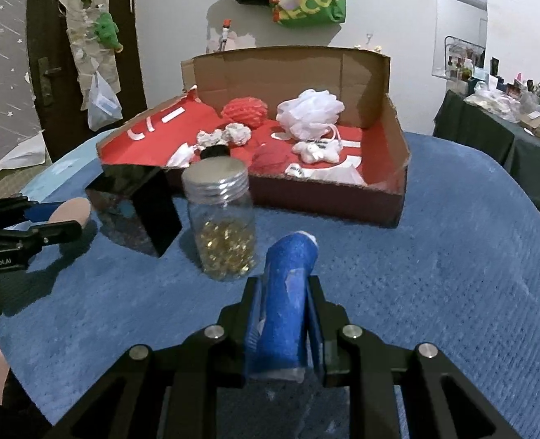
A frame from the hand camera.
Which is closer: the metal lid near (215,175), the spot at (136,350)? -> The spot at (136,350).
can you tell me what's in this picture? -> a black gripper holds a blue object over a table with a blue-grey cloth, near a glass jar, a black box and an open cardboard box with red and white items in it.
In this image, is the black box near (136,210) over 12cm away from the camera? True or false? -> True.
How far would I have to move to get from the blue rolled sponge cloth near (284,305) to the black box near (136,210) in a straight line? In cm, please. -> 12.8cm.
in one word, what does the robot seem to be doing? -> grasping
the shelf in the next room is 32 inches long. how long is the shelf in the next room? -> it's 32 inches long.
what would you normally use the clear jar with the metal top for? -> it's normally used for storing small things or dry goods.
